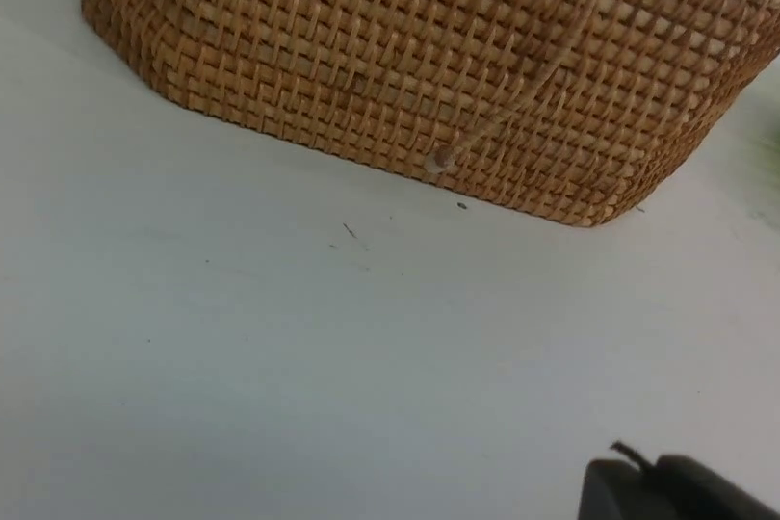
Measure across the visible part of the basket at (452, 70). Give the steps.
Physical size ≈ 22.2 cm
Edge pixels: (147, 85), (747, 85)
Size in the image = 747 − 147 = 600 px
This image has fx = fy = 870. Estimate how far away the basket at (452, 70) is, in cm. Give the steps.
Depth = focal length × physical size ÷ size in the image = 870 × 22.2 ÷ 600 = 32.2 cm
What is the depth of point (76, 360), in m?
0.235
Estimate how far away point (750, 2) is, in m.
0.294
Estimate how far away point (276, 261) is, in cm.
29.7
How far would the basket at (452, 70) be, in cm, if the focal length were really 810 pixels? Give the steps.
Depth = focal length × physical size ÷ size in the image = 810 × 22.2 ÷ 600 = 30.0 cm
